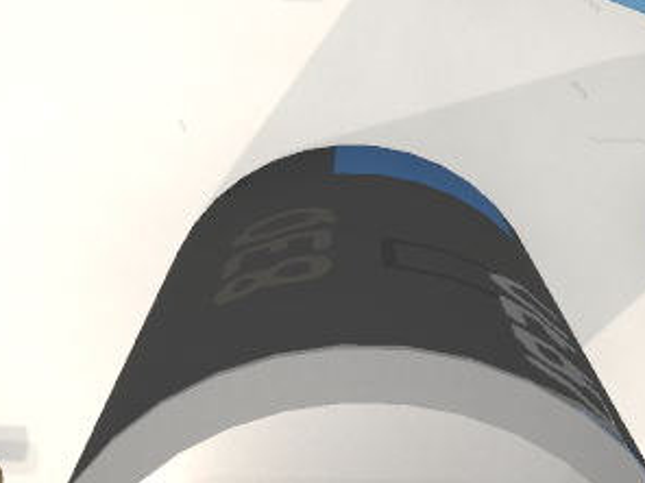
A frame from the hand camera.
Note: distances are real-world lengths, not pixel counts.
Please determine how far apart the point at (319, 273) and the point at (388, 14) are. Somewhere around 85 millimeters.
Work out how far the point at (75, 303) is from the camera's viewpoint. Roughly 219 millimeters from the viewpoint.
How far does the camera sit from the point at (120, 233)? Around 215 millimeters.
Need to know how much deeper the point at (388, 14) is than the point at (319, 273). I'd say 71 millimeters.
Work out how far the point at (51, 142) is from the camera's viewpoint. Close to 210 millimeters.
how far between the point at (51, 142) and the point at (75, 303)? approx 32 millimeters
